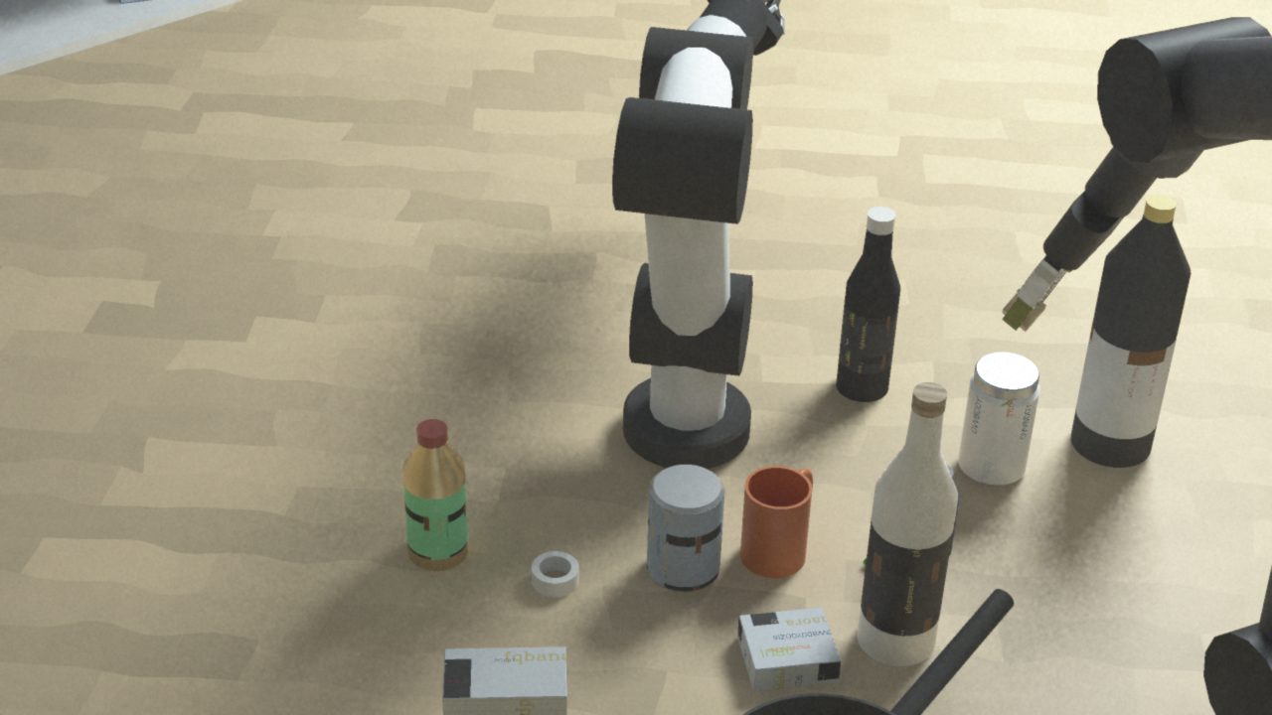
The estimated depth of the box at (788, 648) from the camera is 1.87 meters.
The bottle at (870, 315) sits 2.16 meters from the camera.
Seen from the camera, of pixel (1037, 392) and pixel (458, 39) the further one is pixel (458, 39).
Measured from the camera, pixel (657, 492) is 1.93 meters away.
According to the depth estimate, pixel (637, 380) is 2.26 meters from the camera.
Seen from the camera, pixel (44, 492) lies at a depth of 2.08 meters.
